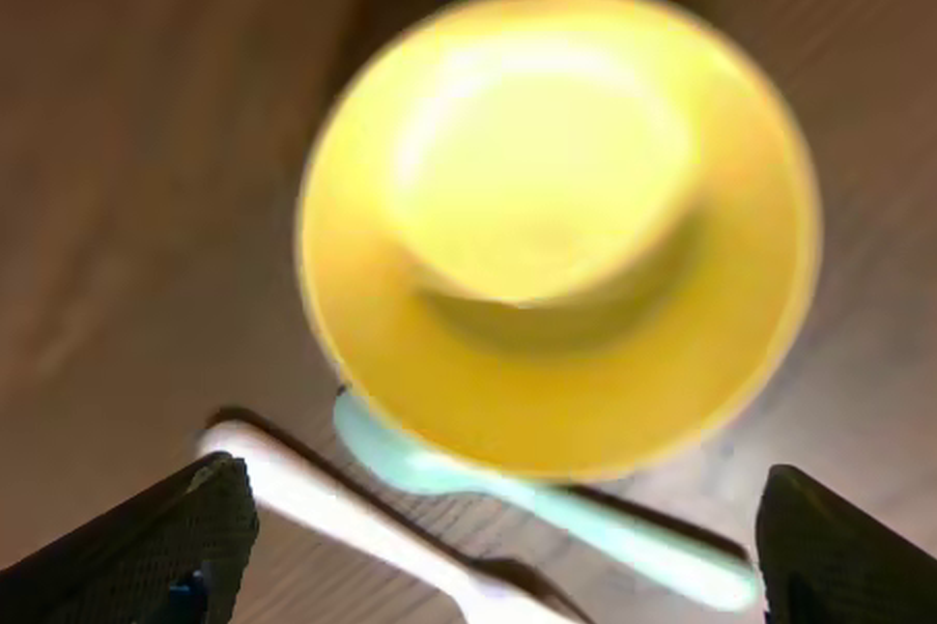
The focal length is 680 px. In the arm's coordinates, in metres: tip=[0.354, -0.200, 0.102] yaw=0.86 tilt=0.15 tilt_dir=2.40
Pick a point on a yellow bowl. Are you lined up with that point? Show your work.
Yellow bowl: at (554, 210)
Going straight down, the gripper lands at: (495, 286)
Error right in the image: about 0.017 m
Error up in the image: about 0.024 m
Image right, in the arm's axes = (cos(yaw), sin(yaw)) = (cos(0.86), sin(0.86)) = (0.652, 0.758)
Image up, in the arm's axes = (-sin(yaw), cos(yaw)) = (-0.758, 0.652)
Move = error right * image right + error up * image up = 0.017 * (0.652, 0.758) + 0.024 * (-0.758, 0.652) = (-0.007, 0.029) m
Goal = tip + move = (0.354, -0.200) + (-0.007, 0.029) = (0.347, -0.171) m
Distance to move = sqrt((-0.007)^2 + 0.029^2) = 0.030 m
Lined up (within 0.02 m)? 0.030 >= 0.02, so no
